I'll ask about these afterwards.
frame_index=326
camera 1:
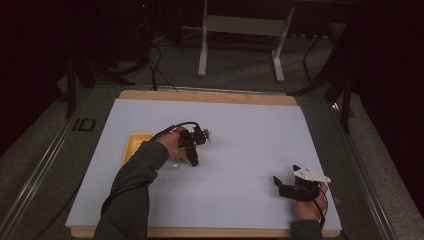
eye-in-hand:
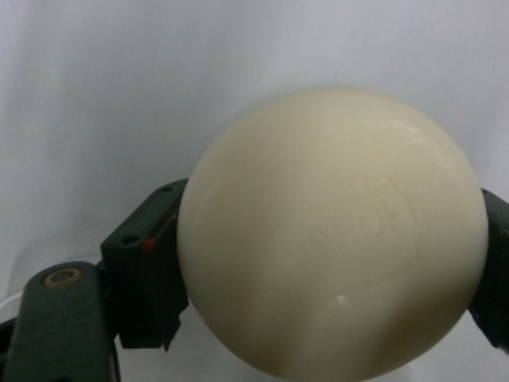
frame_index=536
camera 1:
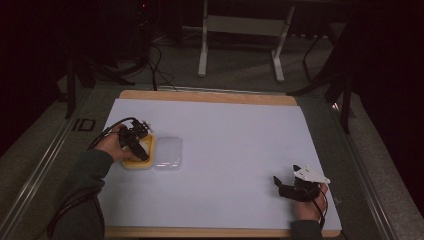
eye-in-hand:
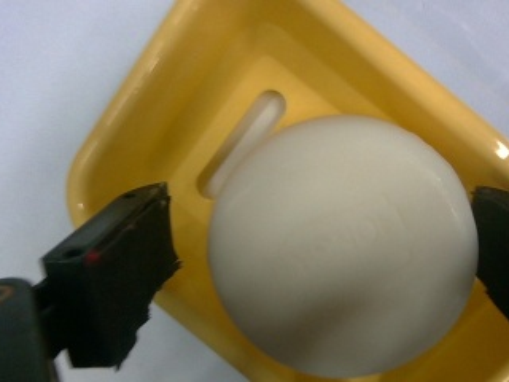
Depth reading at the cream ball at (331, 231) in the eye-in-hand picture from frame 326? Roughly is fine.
approximately 3 in
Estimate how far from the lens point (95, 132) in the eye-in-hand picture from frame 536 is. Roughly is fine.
approximately 4 in
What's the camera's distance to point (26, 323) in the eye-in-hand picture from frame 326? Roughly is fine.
approximately 2 in
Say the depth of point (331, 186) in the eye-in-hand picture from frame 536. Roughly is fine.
approximately 3 in
